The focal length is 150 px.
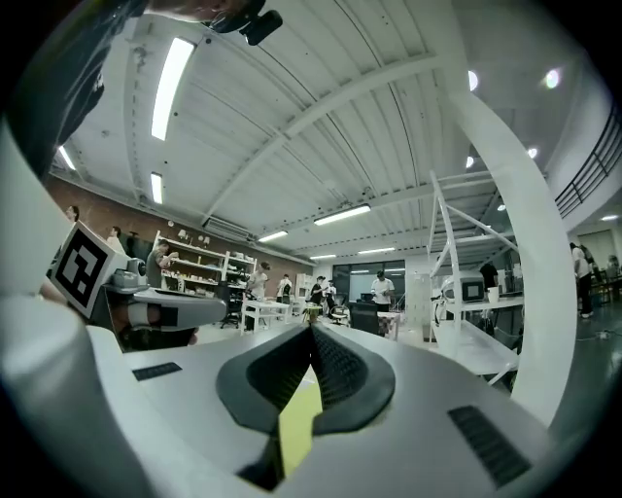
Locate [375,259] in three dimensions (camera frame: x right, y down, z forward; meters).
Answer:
(2.334, 0.354, 5.126)

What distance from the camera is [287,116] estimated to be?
4.323 feet

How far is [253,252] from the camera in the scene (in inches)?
199.82

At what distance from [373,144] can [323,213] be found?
6.464 ft

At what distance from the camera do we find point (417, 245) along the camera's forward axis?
4388 mm

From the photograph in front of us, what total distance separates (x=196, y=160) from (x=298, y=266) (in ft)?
16.401

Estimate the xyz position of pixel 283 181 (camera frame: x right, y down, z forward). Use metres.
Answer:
(-0.505, -1.203, 2.429)

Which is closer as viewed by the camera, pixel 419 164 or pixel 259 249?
pixel 419 164

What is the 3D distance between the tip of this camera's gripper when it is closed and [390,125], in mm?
2100

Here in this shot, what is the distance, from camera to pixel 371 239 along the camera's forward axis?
4.471 metres

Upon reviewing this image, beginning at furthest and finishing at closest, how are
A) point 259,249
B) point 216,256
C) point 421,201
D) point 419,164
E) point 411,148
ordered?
point 259,249
point 216,256
point 421,201
point 419,164
point 411,148

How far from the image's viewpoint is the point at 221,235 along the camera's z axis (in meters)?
4.345

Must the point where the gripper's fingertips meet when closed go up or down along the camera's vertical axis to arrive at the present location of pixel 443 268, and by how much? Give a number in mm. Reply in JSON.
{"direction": "down", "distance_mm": 180}

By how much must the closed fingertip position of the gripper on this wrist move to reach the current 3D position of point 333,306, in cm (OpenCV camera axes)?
(68.6, 172.7, 425.2)

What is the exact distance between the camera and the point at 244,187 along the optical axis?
259.4 centimetres

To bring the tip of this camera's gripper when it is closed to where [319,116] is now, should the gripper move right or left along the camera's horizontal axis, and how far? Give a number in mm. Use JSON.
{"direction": "right", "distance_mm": 78}

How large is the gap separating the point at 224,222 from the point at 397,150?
4.262 metres

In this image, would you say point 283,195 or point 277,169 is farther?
point 283,195

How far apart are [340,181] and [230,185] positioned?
188.4cm

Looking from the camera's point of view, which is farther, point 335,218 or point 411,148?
point 335,218

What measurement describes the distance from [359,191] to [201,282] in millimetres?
4341

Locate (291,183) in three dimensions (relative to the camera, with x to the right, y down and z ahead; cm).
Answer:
(-37.1, -117.9, 246.8)

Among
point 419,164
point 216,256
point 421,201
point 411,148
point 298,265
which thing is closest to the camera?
point 411,148

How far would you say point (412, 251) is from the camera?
4559 mm

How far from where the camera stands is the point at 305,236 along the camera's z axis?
4867mm

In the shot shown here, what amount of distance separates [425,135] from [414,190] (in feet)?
3.344

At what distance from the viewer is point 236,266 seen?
4.441m
